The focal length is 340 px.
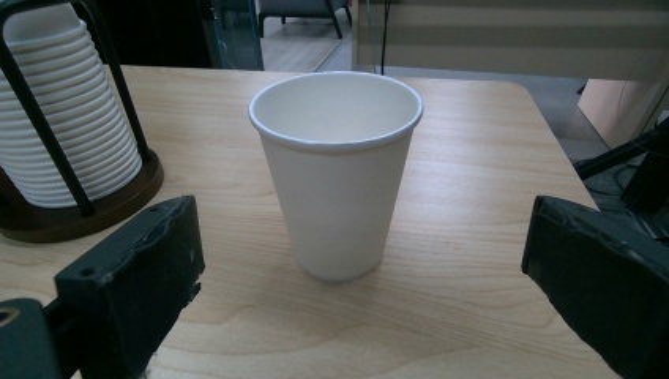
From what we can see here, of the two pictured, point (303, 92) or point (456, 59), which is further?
point (456, 59)

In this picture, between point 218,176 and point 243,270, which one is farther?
point 218,176

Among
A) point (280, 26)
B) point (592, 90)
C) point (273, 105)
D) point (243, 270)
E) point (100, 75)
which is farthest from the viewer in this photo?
point (280, 26)

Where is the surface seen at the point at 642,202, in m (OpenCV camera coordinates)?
(1.048, 0.047, 1.153)

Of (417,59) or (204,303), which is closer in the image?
(204,303)

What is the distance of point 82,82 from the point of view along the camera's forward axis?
200 mm

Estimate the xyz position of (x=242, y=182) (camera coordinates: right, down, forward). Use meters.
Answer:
(-0.068, -0.005, 0.257)

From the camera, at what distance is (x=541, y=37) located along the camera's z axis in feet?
4.12

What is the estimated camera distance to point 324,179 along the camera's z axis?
13.3 centimetres

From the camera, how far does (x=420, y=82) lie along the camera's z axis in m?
0.41

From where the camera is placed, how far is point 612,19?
3.857ft

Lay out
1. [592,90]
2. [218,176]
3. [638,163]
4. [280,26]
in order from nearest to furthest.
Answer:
1. [218,176]
2. [638,163]
3. [592,90]
4. [280,26]

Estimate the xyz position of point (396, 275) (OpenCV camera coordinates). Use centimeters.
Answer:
(3.4, 4.7, 18.5)

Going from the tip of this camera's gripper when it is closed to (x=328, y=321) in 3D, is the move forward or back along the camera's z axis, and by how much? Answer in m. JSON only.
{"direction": "forward", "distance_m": 0.052}

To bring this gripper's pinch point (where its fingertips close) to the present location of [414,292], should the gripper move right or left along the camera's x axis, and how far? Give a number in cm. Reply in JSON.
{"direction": "right", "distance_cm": 3.3}

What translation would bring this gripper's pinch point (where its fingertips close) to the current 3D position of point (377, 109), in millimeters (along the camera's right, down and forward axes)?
(14, -47, 63)

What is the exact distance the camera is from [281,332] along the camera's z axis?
16.1 centimetres

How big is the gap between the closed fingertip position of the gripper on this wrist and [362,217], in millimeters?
39

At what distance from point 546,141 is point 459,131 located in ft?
0.24

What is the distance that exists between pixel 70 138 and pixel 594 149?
1.89m

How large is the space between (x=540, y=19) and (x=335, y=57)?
1.65 m

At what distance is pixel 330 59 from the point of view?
2631 millimetres

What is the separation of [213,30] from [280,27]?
2.22 meters

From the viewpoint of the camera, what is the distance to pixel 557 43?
1257 mm

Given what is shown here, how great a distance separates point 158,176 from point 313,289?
0.502 ft

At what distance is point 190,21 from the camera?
4.403ft

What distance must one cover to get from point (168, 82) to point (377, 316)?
16.03 inches
